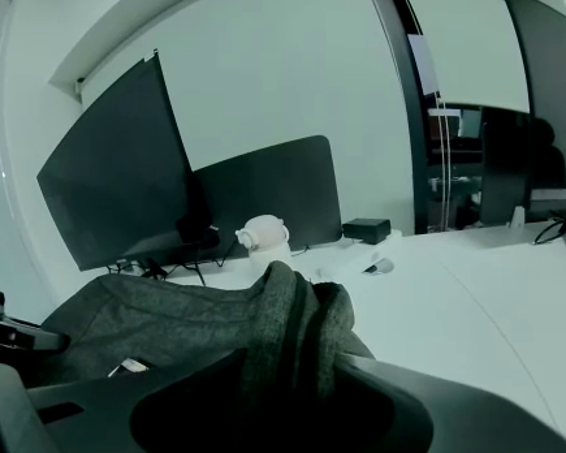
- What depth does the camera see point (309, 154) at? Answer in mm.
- Approximately 398 mm.
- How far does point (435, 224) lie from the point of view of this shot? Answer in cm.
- Approximately 58.4 cm.
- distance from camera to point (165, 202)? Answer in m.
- Approximately 0.338 m.
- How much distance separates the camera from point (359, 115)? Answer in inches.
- Approximately 20.6 in.
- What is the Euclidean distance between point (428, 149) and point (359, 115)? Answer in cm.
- Approximately 26.2 cm.
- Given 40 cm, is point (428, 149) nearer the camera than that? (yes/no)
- No.
